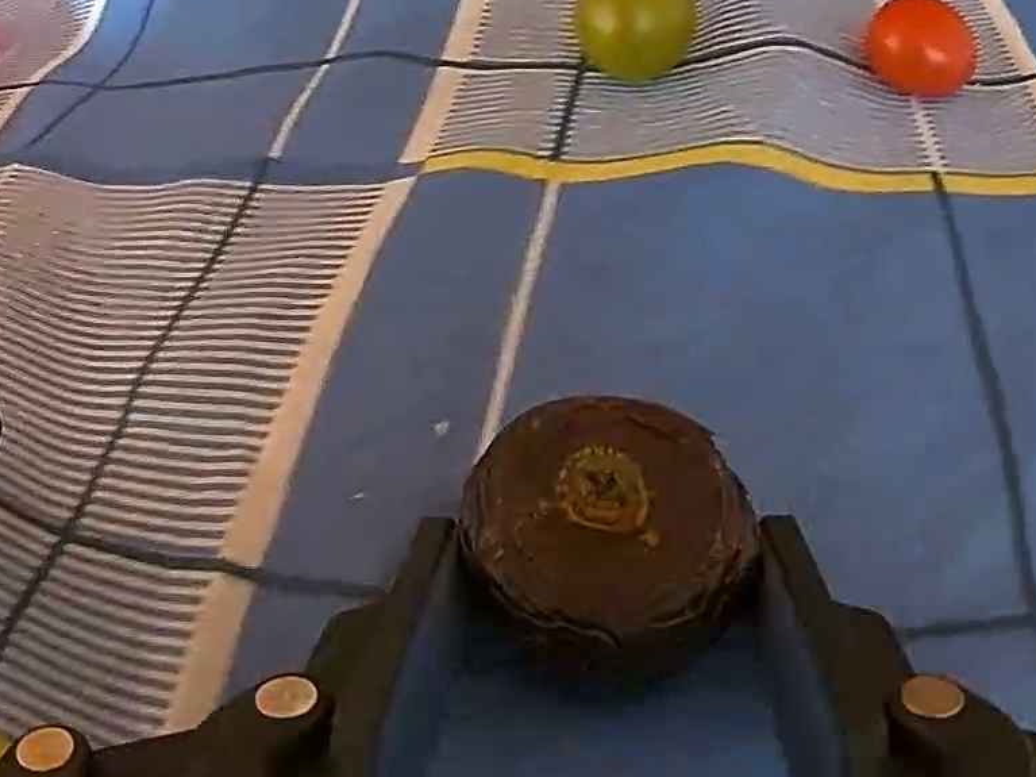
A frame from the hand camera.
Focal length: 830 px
### If the photo were flipped upside down, which of the dark brown round fruit at pixel 604,522 or the green fruit at pixel 634,4 would end up nearer the bottom edge?
The green fruit

### Suppose a radar at the camera lens pinged once. Would the echo off the dark brown round fruit at pixel 604,522 arrive before the echo off the green fruit at pixel 634,4?
Yes

### Towing the green fruit at pixel 634,4 and the dark brown round fruit at pixel 604,522 away from the lens together, is the green fruit at pixel 634,4 the trailing one?
No

